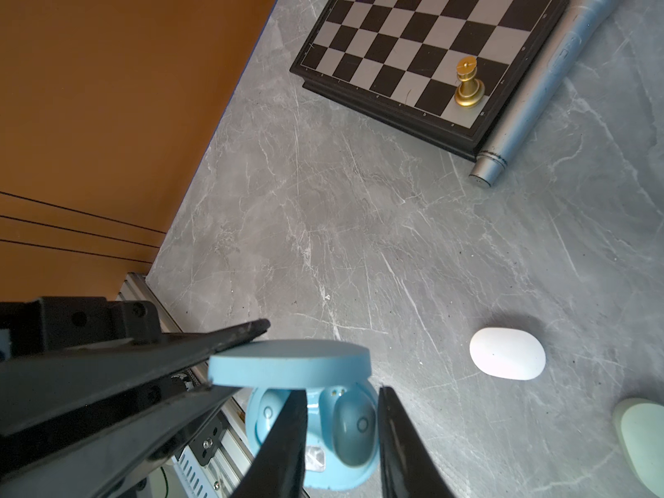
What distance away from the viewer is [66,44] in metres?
0.42

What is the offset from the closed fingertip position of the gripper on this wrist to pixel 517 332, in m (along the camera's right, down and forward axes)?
(0.164, 0.022, 0.150)

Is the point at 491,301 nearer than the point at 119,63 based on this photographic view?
Yes

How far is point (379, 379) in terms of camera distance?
1.062 feet

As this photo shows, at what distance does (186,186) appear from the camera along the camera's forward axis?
0.63 metres

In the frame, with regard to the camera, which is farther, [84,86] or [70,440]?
[84,86]

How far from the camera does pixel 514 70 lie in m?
0.27

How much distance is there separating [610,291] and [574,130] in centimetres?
15.0

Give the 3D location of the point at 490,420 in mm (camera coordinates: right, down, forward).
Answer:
(152, 153, 266)

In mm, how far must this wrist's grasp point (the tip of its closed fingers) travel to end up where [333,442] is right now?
25

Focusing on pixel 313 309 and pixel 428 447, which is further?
pixel 313 309

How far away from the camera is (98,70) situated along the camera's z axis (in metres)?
0.46

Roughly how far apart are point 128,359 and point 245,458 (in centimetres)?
38.9

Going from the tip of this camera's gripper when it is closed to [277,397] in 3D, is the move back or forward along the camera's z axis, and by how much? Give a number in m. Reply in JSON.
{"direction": "forward", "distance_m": 0.019}

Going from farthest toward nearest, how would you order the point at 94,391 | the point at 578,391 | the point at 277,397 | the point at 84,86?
1. the point at 84,86
2. the point at 578,391
3. the point at 277,397
4. the point at 94,391

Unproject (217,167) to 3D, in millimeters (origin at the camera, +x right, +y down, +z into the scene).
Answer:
(-222, -148, 547)

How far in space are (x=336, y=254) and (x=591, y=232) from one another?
0.27 meters

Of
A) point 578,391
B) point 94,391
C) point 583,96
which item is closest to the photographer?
point 94,391

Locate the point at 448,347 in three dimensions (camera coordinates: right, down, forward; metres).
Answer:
(0.124, 0.097, 0.293)

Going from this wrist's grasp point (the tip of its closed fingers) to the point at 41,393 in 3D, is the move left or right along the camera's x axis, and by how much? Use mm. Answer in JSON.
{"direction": "left", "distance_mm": 91}

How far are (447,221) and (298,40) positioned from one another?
0.42m

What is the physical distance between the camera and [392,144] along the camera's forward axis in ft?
1.21

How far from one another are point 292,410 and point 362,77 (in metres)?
0.39

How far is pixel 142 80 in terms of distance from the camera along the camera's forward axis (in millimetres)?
502

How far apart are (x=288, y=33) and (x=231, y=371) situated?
594 mm

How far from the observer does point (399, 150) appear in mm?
362

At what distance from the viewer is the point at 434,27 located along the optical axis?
325mm
